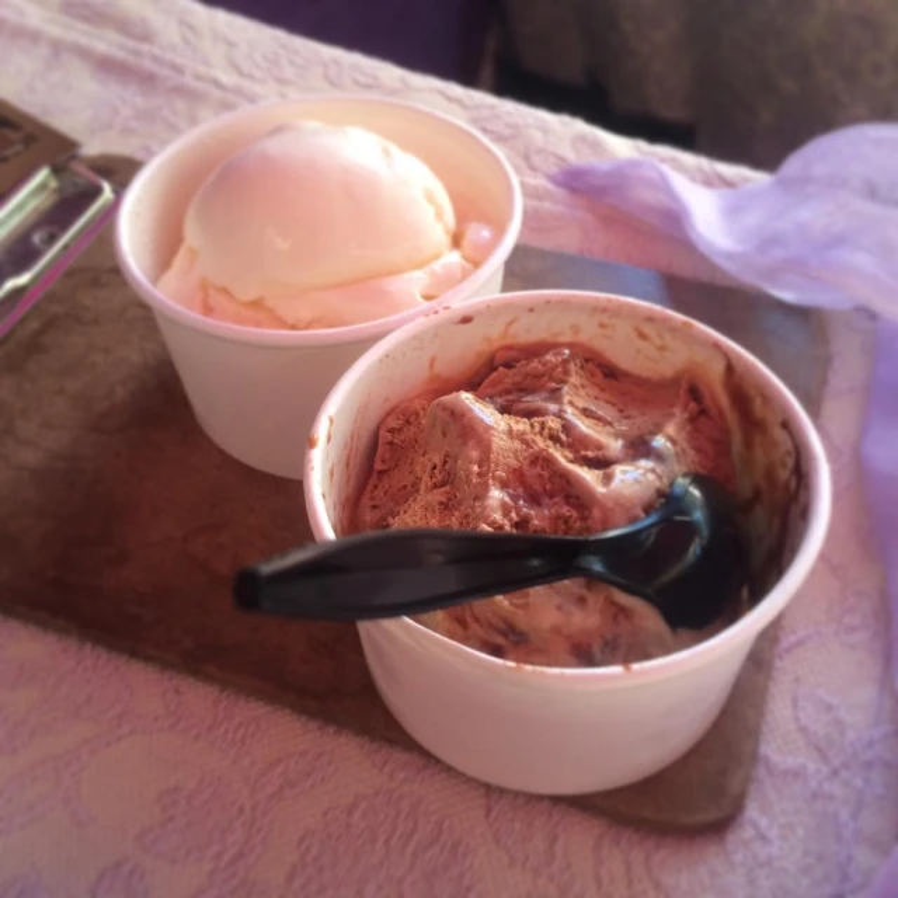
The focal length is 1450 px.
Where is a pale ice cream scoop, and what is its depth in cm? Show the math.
Position in the image: (319, 233)
Edges: (181, 247), (490, 228)
Size in the image = √((490 - 181)² + (247 - 228)²) = 310 px
Real size ≈ 7.0 cm
Depth = focal length × real size / size in the image = 1450 × 7.0 / 310 = 32.7 cm
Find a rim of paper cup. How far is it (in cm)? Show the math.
Position in the image: (615, 669)
Edges: (316, 417), (817, 552)
Size in the image = √((817 - 316)² + (552 - 417)²) = 519 px
Real size ≈ 9.2 cm
Depth = focal length × real size / size in the image = 1450 × 9.2 / 519 = 25.7 cm
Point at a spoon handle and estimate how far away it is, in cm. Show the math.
Position in the image: (400, 574)
Edges: (235, 591), (577, 554)
Size in the image = √((577 - 235)² + (591 - 554)²) = 344 px
Real size ≈ 5.7 cm
Depth = focal length × real size / size in the image = 1450 × 5.7 / 344 = 24.0 cm
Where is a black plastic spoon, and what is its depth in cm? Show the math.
Position in the image: (504, 563)
Edges: (235, 588), (744, 550)
Size in the image = √((744 - 235)² + (588 - 550)²) = 510 px
Real size ≈ 8.9 cm
Depth = focal length × real size / size in the image = 1450 × 8.9 / 510 = 25.3 cm
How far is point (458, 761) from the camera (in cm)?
28.2
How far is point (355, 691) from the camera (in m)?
0.296
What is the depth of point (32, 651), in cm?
30.5
